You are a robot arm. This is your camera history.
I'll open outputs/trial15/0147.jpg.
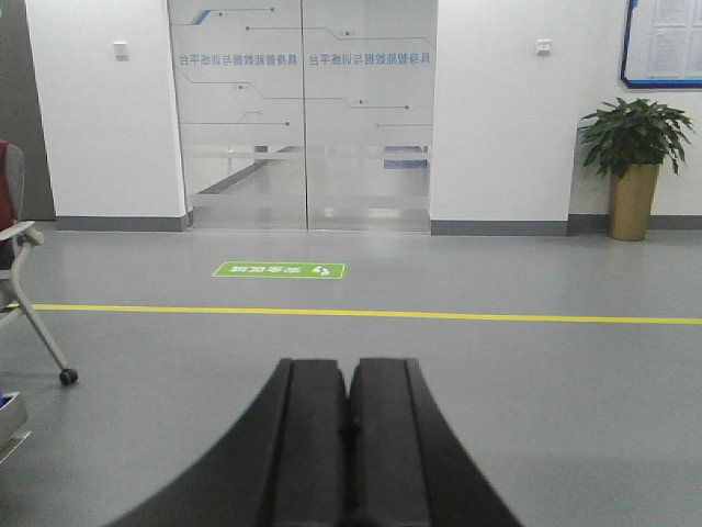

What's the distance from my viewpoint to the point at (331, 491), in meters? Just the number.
0.08
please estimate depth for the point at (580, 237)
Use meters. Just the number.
3.61
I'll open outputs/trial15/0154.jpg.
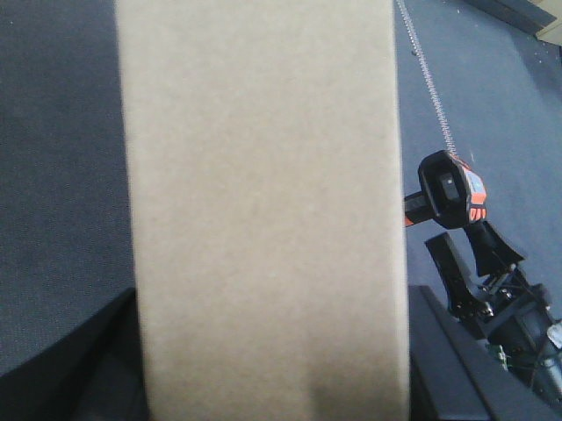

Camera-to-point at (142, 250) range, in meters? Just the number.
0.07
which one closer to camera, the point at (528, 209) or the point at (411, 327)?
point at (411, 327)
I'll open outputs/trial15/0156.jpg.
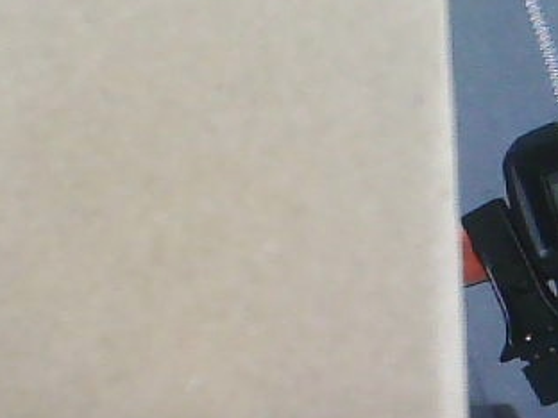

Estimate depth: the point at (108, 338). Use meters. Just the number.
0.07
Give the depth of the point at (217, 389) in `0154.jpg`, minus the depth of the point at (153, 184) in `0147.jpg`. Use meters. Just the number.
-3.74
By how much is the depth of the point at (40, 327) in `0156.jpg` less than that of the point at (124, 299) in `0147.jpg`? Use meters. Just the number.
2.60
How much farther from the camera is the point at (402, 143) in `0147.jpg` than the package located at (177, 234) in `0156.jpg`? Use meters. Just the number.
3.61
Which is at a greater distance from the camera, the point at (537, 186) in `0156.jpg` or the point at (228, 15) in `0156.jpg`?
point at (537, 186) in `0156.jpg`
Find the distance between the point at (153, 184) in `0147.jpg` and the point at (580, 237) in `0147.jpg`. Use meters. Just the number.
2.92
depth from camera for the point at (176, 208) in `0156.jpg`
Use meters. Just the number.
0.08
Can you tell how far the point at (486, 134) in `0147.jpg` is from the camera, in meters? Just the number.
3.58
